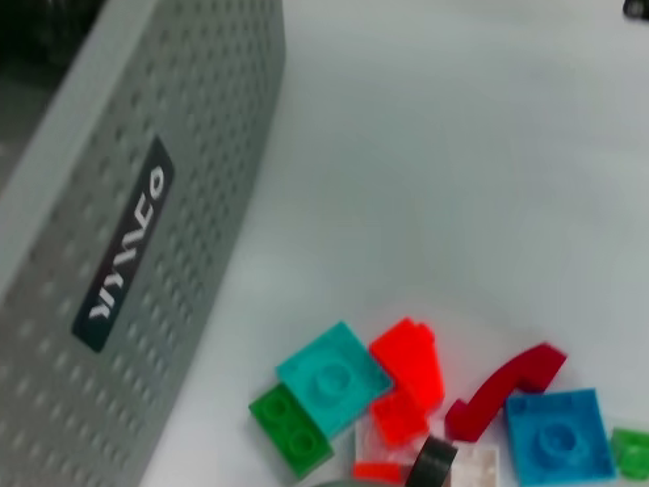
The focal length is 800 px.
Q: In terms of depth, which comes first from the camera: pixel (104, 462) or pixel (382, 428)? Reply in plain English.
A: Going with pixel (104, 462).
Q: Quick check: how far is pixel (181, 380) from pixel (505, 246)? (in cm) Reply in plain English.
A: Around 13.5 centimeters.
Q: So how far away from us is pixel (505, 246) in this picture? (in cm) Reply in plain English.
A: 31.8 centimeters from the camera.
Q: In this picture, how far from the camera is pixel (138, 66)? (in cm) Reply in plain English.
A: I'd say 19.4 centimeters.
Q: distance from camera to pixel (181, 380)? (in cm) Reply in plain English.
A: I'd say 28.2 centimeters.
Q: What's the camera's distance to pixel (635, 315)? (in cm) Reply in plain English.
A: Maybe 30.2 centimeters.
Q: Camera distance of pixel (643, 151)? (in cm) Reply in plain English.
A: Roughly 33.6 centimeters.
